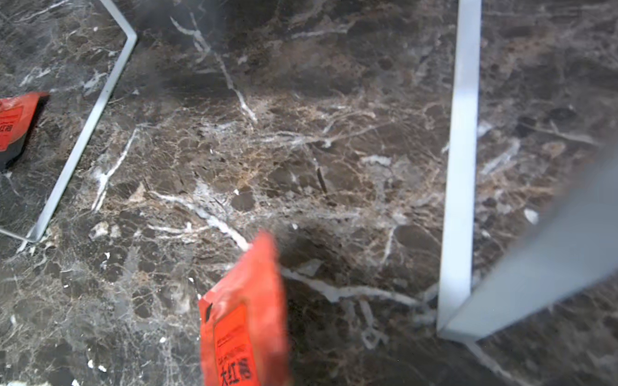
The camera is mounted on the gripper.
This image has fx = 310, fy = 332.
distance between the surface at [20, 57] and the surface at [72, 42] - 8.7cm.
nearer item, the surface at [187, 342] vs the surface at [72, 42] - The surface at [187, 342].
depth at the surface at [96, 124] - 25.5cm.
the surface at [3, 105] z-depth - 29.7cm.
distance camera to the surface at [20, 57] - 34.7cm.
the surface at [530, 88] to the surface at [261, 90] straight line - 15.6cm.
